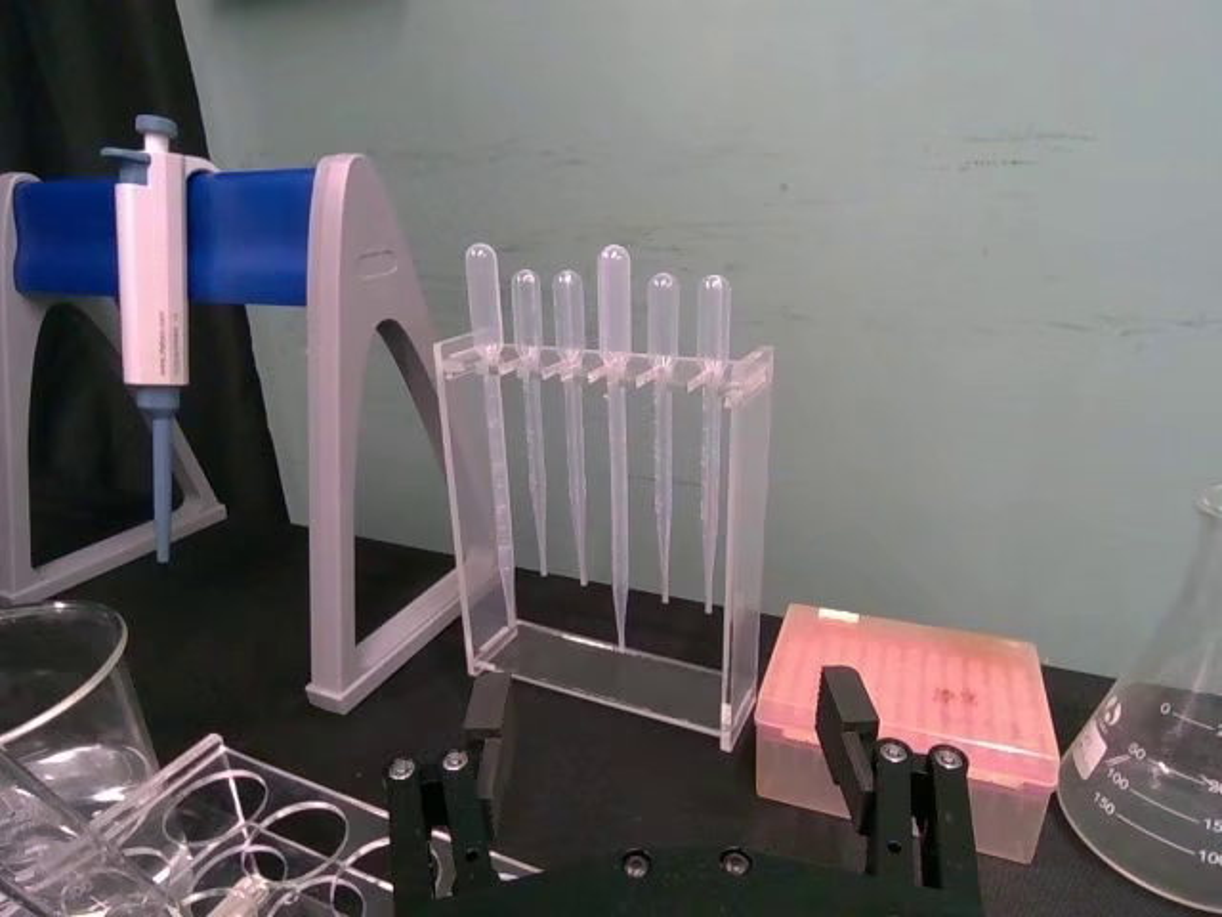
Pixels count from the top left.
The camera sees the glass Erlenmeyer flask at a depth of 274 mm.
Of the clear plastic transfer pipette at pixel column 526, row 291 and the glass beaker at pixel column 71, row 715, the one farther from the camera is the clear plastic transfer pipette.
